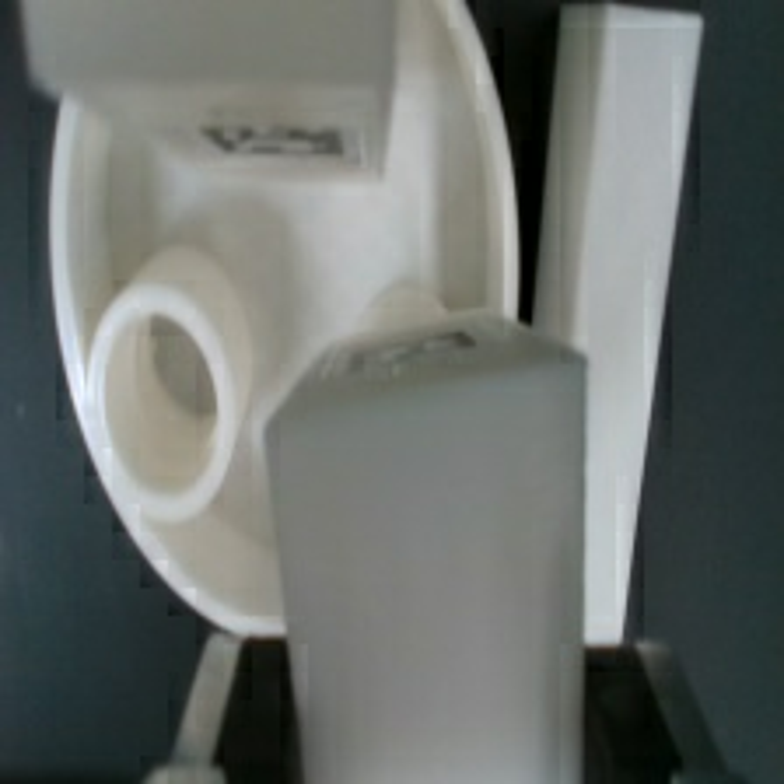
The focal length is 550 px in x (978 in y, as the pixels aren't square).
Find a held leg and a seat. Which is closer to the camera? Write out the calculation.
Held leg: at (439, 526), depth ≈ 7.2 cm
Seat: at (631, 211), depth ≈ 12.3 cm
Comparison: 7.2 < 12.3
Closer to the camera: held leg
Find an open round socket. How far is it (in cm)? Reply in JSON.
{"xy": [169, 379], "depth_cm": 15.2}
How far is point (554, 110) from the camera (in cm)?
13.9
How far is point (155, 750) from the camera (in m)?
0.181
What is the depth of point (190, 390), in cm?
15.3
